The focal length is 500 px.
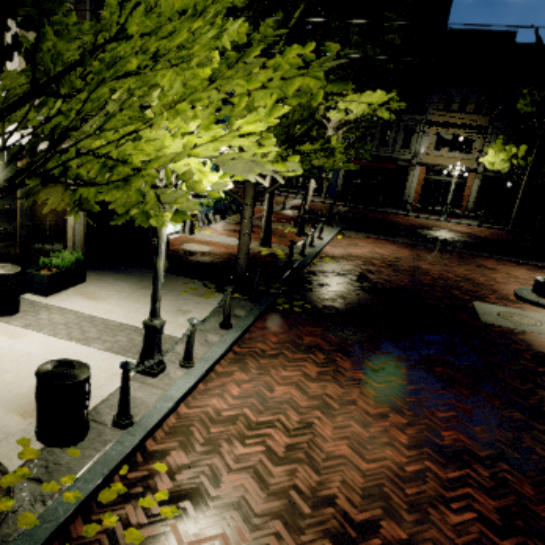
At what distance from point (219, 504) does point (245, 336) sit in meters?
4.89

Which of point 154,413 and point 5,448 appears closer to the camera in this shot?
point 5,448

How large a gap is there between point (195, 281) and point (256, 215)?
1297 cm

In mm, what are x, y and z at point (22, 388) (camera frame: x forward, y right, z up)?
(6529, -3468, -1610)

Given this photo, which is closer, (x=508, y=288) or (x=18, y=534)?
(x=18, y=534)

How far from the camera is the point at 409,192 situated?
129 ft

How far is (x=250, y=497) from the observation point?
217 inches

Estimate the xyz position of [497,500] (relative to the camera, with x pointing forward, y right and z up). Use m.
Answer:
(6.32, 2.64, -2.74)

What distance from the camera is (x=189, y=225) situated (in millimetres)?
18580

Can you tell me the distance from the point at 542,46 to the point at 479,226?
10.8 meters

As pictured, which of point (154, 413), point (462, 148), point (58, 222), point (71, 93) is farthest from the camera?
point (462, 148)

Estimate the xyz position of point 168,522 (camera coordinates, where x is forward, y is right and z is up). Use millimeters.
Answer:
(4920, -1065, -2534)

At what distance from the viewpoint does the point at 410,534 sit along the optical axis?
5.45m

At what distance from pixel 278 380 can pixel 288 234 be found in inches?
527

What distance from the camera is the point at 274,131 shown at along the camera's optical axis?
15492 mm

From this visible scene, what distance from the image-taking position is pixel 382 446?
7.01 metres

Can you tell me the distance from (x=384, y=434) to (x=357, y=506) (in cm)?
176

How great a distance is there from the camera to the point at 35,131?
4.11 metres

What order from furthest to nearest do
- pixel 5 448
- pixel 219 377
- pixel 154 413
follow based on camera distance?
1. pixel 219 377
2. pixel 154 413
3. pixel 5 448

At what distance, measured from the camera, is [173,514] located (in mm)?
5023

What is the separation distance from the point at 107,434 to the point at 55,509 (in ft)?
4.47

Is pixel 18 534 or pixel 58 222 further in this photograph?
pixel 58 222

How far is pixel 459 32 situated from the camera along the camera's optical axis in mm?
36469
